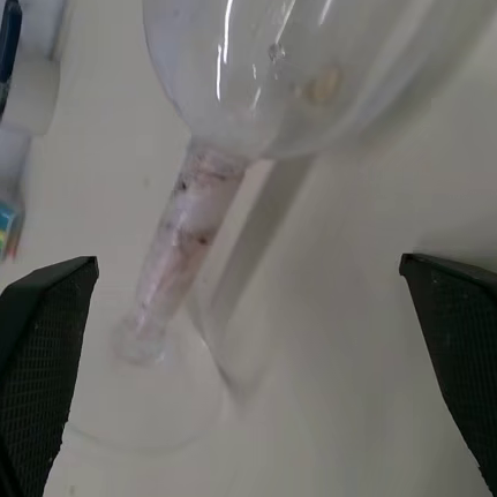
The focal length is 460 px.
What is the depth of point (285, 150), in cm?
11.9
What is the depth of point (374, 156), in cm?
11.8
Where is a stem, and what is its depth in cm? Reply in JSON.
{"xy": [211, 175], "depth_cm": 12.5}
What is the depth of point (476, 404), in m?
0.076
